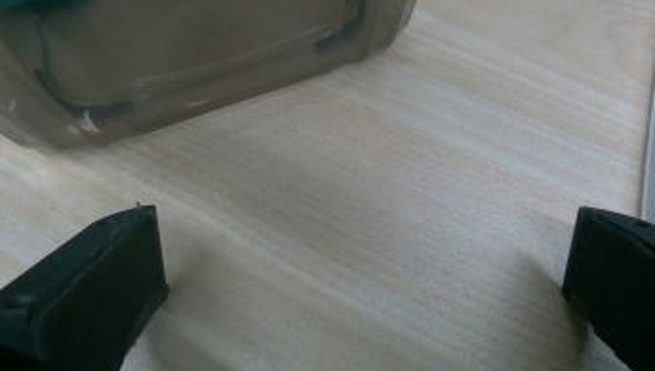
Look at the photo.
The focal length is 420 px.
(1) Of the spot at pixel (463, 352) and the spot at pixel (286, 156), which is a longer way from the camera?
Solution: the spot at pixel (286, 156)
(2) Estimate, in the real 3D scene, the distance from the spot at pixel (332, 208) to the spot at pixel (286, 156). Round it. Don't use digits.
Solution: two centimetres
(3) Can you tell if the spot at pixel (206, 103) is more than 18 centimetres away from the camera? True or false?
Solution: false
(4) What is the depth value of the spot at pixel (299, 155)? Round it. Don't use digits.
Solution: twelve centimetres
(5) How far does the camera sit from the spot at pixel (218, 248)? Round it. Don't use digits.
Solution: ten centimetres
